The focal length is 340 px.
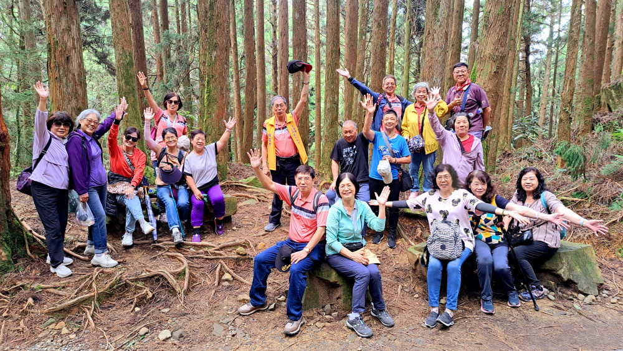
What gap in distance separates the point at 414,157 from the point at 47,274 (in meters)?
5.34

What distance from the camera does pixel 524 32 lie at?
16109 millimetres

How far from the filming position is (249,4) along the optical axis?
13172 mm

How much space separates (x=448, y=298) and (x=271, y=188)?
2285 millimetres

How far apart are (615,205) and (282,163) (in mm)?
5643

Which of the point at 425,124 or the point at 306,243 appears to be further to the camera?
the point at 425,124

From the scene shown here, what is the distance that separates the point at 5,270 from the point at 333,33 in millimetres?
7738

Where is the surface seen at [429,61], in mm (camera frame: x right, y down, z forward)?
(3047, -2943, 8648)

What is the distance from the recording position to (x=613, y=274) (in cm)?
452

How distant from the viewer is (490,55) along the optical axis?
19.0 feet

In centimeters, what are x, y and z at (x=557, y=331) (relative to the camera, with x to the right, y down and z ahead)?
(246, 156, 334)

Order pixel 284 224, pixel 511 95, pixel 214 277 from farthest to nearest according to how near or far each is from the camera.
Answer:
pixel 511 95 → pixel 284 224 → pixel 214 277

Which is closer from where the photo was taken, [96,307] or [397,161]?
[96,307]

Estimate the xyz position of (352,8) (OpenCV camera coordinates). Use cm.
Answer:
(119, -479, 961)

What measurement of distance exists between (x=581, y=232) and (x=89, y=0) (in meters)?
15.2

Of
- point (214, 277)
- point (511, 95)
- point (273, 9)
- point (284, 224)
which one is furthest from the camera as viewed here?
point (273, 9)

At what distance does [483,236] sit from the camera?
4.01 meters

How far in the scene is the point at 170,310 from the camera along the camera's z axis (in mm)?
3895

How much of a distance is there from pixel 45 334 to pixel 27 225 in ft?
7.90

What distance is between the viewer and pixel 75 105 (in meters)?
5.76

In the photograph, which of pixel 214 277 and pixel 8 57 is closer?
pixel 214 277

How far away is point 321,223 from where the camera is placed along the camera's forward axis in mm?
3596

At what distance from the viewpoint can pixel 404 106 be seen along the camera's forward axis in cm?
542
